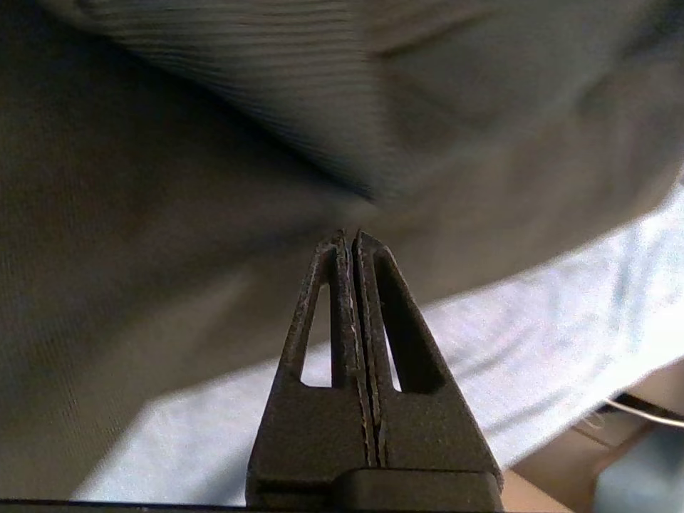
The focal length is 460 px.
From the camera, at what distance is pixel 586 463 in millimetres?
1211

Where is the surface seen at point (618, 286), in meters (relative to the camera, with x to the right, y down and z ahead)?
(0.260, 0.028, 0.455)

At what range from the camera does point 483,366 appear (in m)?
0.350

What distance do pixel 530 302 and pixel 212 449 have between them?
0.261 m

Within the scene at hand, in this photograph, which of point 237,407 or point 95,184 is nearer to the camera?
point 95,184

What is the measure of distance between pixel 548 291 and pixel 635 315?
0.192 metres

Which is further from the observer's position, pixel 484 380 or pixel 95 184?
pixel 484 380

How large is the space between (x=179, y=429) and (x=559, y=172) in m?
0.258

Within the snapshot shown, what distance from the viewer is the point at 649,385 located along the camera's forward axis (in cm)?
112.7

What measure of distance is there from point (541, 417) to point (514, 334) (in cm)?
13.9

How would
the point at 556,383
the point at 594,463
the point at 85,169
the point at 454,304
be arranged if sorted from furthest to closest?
the point at 594,463 → the point at 556,383 → the point at 454,304 → the point at 85,169

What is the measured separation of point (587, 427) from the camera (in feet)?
4.107

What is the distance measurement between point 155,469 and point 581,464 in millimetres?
1312

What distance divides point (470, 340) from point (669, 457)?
113.3 centimetres

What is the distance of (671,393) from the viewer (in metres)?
1.081

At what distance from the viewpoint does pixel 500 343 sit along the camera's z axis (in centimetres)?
35.4

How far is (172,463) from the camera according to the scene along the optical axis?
0.665 feet

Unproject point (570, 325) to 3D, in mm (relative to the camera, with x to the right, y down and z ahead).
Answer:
(199, 60, 420)

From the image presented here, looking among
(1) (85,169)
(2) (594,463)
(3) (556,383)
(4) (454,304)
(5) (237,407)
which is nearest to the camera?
(1) (85,169)

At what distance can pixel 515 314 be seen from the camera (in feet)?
1.170

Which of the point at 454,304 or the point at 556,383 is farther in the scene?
the point at 556,383

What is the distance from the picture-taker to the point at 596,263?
41.5cm

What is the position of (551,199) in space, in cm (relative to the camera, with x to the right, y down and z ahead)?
(12.5, -3.4, 28.8)
